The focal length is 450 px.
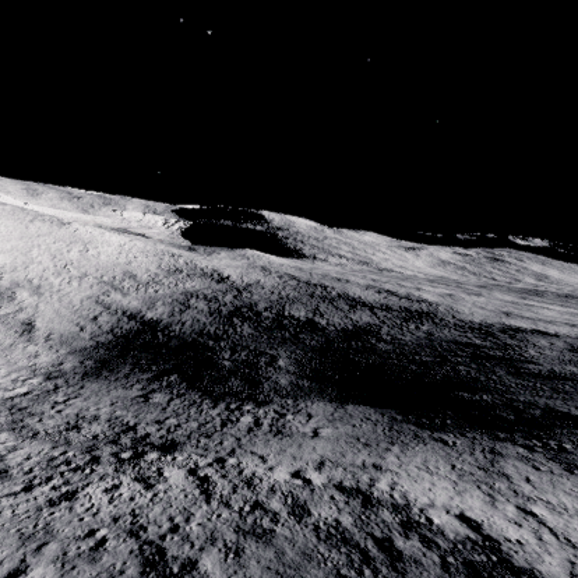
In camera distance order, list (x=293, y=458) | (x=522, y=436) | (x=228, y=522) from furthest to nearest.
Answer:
(x=522, y=436) → (x=293, y=458) → (x=228, y=522)

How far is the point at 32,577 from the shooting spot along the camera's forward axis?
12.7 metres

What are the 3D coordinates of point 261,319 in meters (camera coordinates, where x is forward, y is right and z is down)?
(71.65, -3.95, 4.96)

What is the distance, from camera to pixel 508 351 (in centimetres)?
5071

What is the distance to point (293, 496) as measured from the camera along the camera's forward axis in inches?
743

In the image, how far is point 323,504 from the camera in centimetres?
1793

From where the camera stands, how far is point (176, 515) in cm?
1700

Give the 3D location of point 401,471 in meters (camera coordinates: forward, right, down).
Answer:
(21.69, 5.66, 9.12)

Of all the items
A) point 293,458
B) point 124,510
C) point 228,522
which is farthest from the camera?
point 293,458

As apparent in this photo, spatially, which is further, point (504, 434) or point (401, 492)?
point (504, 434)

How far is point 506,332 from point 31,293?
69.6 m

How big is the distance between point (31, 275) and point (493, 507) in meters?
75.6

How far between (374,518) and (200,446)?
1367 centimetres

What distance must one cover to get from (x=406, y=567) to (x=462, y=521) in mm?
4201

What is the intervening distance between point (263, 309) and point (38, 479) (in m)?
56.9

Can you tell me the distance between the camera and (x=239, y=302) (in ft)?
264

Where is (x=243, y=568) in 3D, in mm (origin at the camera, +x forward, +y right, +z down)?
(13202, -1257, 8212)

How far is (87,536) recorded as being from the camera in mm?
15232

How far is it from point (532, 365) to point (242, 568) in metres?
40.7

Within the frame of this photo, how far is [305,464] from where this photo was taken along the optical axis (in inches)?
917

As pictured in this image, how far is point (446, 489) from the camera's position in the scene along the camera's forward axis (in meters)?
19.2

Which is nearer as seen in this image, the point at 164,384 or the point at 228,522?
the point at 228,522

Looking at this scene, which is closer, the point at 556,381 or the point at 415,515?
the point at 415,515
